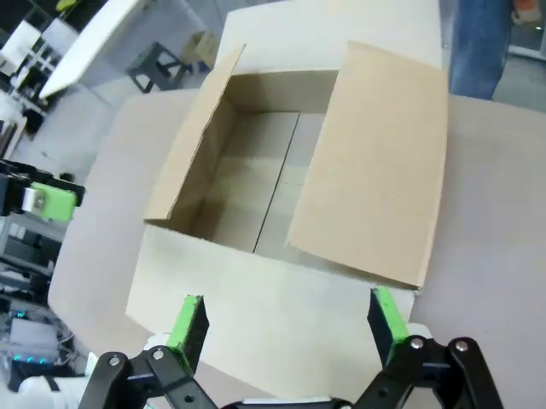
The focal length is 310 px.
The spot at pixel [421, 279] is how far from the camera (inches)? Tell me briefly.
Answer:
Seen from the camera, the spot at pixel [421, 279] lies at a depth of 9.3in.
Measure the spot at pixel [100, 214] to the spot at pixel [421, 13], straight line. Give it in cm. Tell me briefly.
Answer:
Between the spot at pixel [100, 214] and the spot at pixel [421, 13], the distance is 70.0cm.
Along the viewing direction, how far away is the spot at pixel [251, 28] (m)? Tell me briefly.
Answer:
Looking through the camera, the spot at pixel [251, 28] is about 0.423m away.
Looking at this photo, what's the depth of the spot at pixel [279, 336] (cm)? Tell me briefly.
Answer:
The spot at pixel [279, 336] has a depth from the camera of 28.0cm.
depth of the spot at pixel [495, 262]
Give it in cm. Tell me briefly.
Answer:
From where the picture was taken, the spot at pixel [495, 262] is about 29.5cm away.
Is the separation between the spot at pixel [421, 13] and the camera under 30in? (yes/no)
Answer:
yes
